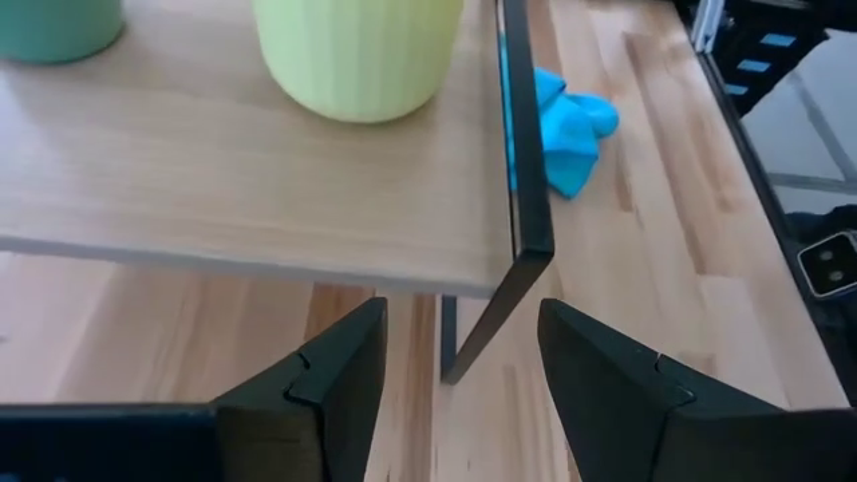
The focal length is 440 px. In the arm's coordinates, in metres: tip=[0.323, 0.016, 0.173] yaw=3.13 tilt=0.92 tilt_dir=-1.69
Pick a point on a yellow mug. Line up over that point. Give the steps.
Yellow mug: pixel (355, 52)
Going straight down, the gripper lands at: (408, 438)
Gap right in the image ≈ -0.038 m
Gap up in the image ≈ 0.101 m
Image right, in the arm's axes = (cos(yaw), sin(yaw)) = (cos(3.13), sin(3.13)) = (-1.000, 0.012)
Image up, in the arm's axes = (-sin(yaw), cos(yaw)) = (-0.012, -1.000)
Move = gap right × image right + gap up × image up = -0.038 × (-1.000, 0.012) + 0.101 × (-0.012, -1.000) = (0.037, -0.101) m
New position = tip + move = (0.323, 0.016) + (0.037, -0.101) = (0.360, -0.085) m
Length of the move = √(0.037² + (-0.101)²) = 0.108 m
Lined up to begin with (within 0.02 m)? 0.108 ≥ 0.02, so no
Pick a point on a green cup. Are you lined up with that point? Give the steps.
Green cup: pixel (55, 31)
Going straight down, the gripper lands at: (408, 438)
Gap right in the image ≈ -0.161 m
Gap up in the image ≈ 0.123 m
Image right, in the arm's axes = (cos(yaw), sin(yaw)) = (cos(3.13), sin(3.13)) = (-1.000, 0.012)
Image up, in the arm's axes = (-sin(yaw), cos(yaw)) = (-0.012, -1.000)
Move = gap right × image right + gap up × image up = -0.161 × (-1.000, 0.012) + 0.123 × (-0.012, -1.000) = (0.160, -0.125) m
New position = tip + move = (0.323, 0.016) + (0.160, -0.125) = (0.483, -0.109) m
Length of the move = √(0.160² + (-0.125)²) = 0.203 m
Lined up (within 0.02 m)? 0.203 ≥ 0.02, so no
